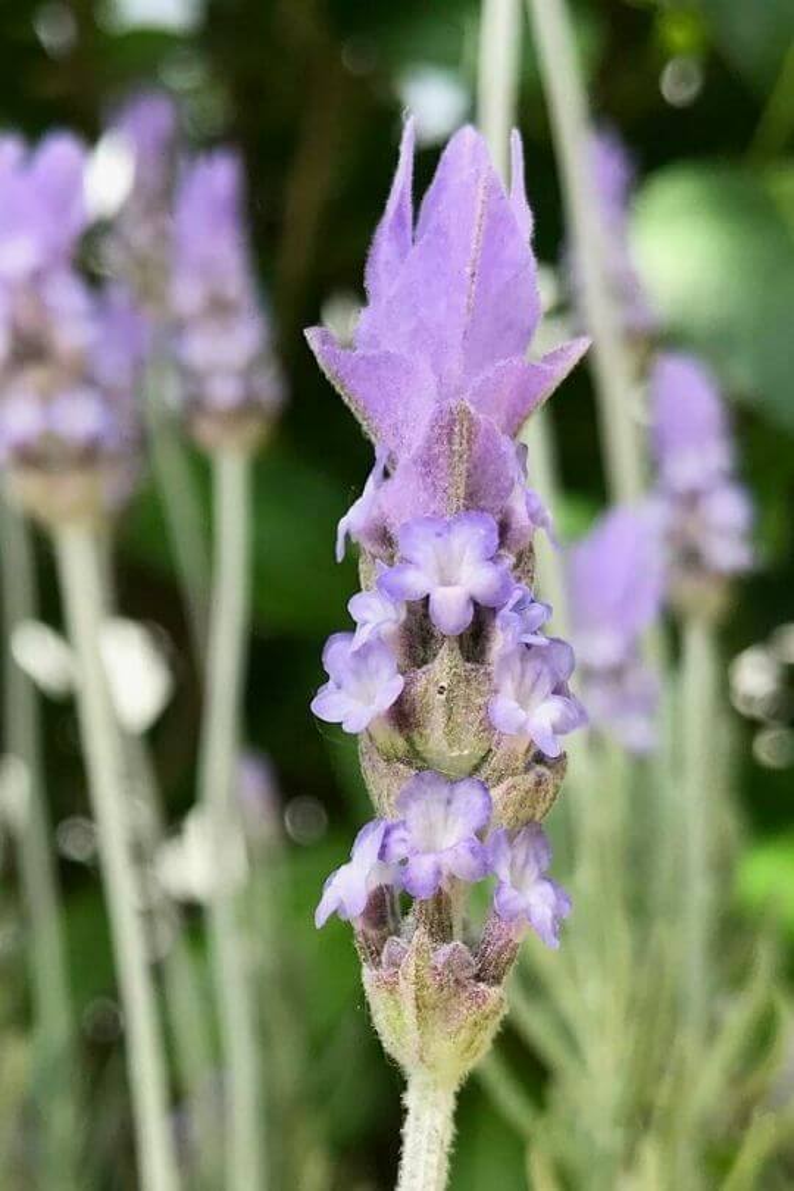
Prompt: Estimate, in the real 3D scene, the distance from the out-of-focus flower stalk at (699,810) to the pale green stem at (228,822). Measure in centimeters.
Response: Approximately 5.3 centimeters

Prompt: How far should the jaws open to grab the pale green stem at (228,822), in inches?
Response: Approximately 0.1 inches

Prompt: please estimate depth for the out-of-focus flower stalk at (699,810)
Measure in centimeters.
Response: Approximately 21.8 centimeters

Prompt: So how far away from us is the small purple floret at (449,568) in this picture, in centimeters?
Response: Approximately 12.7 centimeters

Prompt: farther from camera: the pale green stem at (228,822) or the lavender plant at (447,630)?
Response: The pale green stem

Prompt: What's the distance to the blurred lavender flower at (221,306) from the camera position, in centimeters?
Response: Approximately 24.8 centimeters

